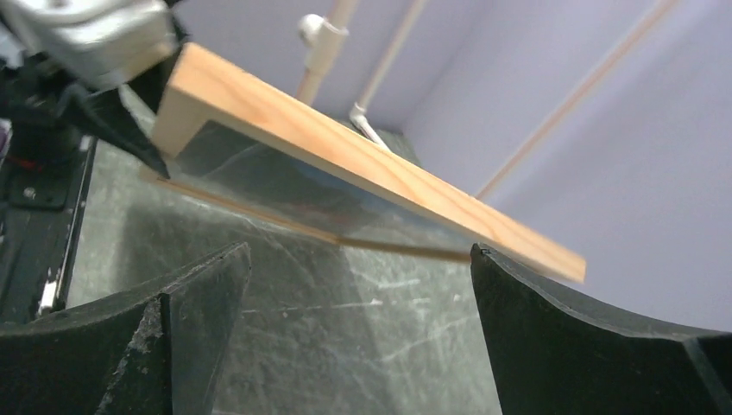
my fingertips and the wood strip seen at [214, 92]: how far apart? Give it in centimetres. Number only. 9.4
